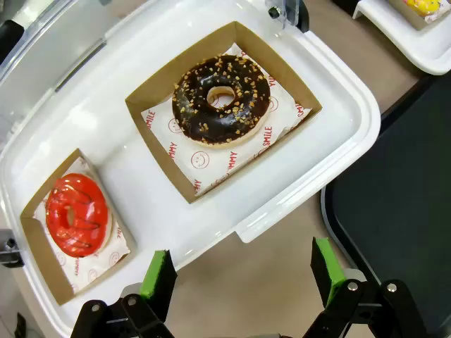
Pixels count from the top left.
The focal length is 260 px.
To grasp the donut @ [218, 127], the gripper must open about 9.1 centimetres.
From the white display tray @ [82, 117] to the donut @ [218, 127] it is 19.7 centimetres.
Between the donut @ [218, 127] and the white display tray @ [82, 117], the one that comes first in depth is the donut.
